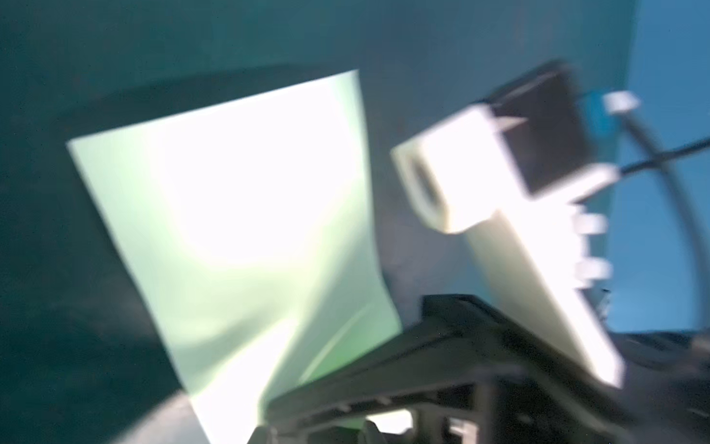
**Question:** For the spot at pixel (334,409) and the spot at pixel (92,305), whose distance to the camera is larger?
**Answer:** the spot at pixel (334,409)

**Question:** Is it the spot at pixel (479,43) or the spot at pixel (35,133) that's farther from the camera?
**Answer:** the spot at pixel (479,43)

**Question:** Which is farther away in this picture, the spot at pixel (510,161) or the spot at pixel (400,296)?
**Answer:** the spot at pixel (400,296)

**Question:** Give me the direct distance from the spot at pixel (334,409) to the spot at pixel (510,161).
**Answer:** 97 mm

**Question:** distance from the spot at pixel (35,133) to the spot at pixel (171,318)?
**Answer:** 56 mm

